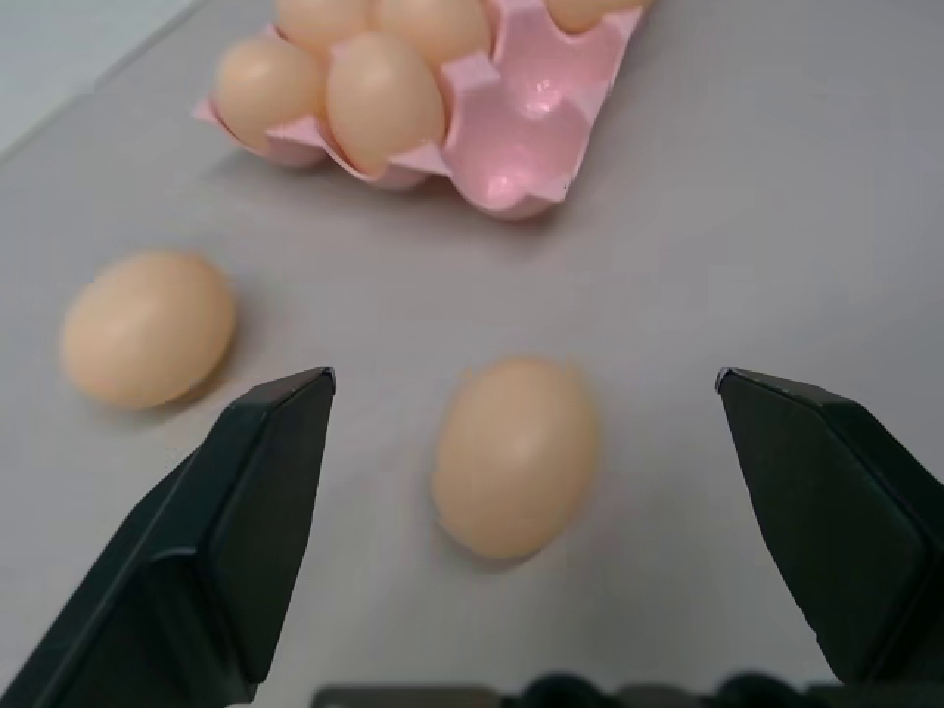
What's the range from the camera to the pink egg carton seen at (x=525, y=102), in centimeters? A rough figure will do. roughly 22 centimeters
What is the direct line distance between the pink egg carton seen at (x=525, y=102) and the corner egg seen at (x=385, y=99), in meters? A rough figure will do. roughly 0.07 meters
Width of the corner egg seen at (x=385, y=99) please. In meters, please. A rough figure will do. roughly 0.04 meters
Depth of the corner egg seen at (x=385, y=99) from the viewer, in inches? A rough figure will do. roughly 7 inches
